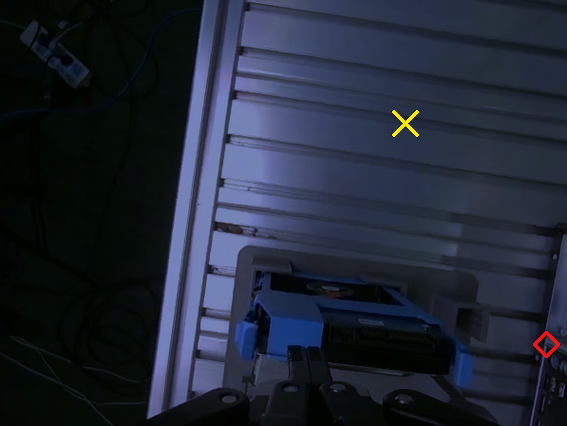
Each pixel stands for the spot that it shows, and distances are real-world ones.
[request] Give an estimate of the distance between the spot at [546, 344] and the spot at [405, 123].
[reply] roughly 23.4 cm
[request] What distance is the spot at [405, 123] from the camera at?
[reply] roughly 34.1 cm
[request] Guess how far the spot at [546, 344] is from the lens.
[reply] roughly 33.1 cm
